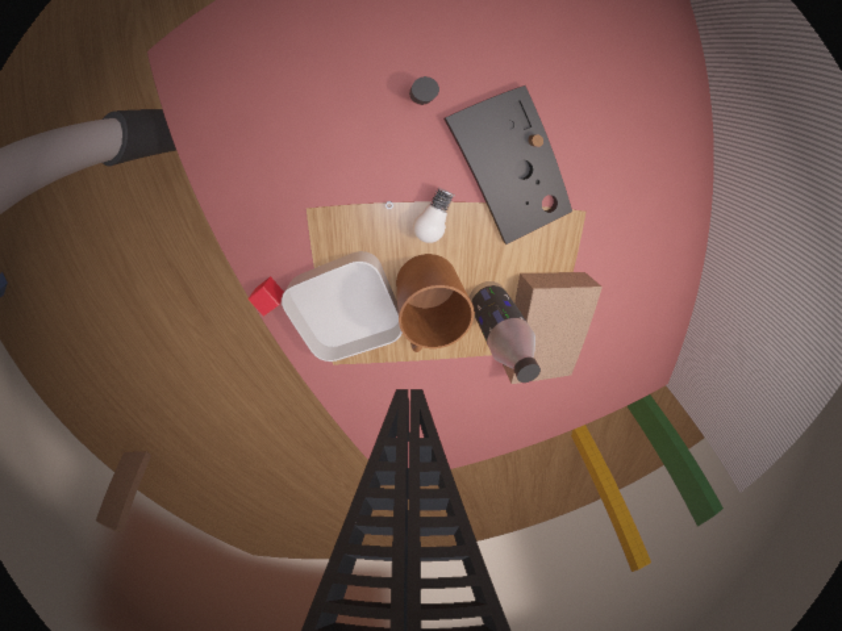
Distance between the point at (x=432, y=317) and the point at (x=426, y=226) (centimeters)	14
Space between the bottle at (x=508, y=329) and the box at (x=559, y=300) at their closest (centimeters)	2
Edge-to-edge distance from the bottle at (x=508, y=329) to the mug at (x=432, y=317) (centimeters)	3
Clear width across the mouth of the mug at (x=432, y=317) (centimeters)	9
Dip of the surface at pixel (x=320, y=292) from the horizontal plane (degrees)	0
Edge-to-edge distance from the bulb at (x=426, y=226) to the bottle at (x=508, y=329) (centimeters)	11
